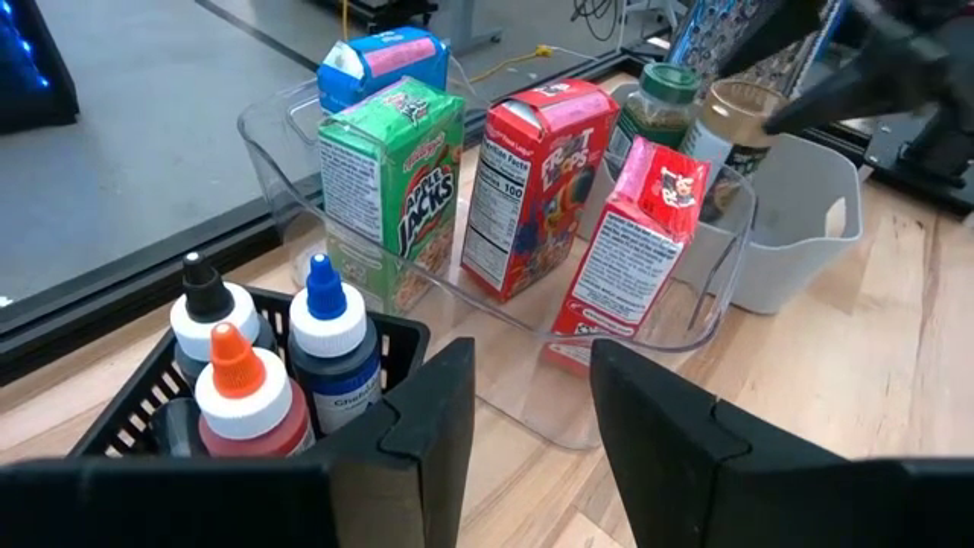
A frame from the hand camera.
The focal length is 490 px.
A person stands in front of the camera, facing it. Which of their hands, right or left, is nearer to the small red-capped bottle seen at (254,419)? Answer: right
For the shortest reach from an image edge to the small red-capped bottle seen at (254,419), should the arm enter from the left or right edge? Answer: left
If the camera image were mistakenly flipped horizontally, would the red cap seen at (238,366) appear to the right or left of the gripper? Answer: right
